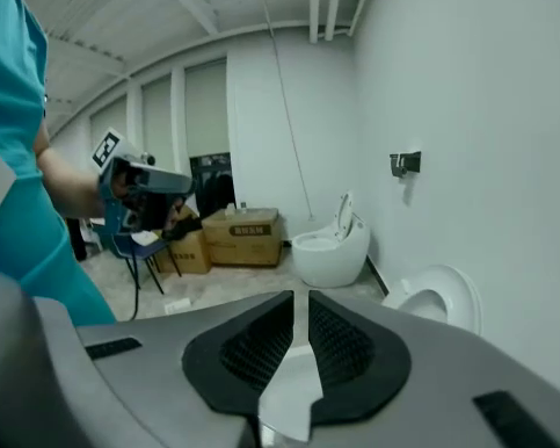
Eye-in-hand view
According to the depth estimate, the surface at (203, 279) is 1.81 metres from the camera.
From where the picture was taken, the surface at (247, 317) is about 0.08 metres away.
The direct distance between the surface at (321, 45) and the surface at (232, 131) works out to 1.53 metres.
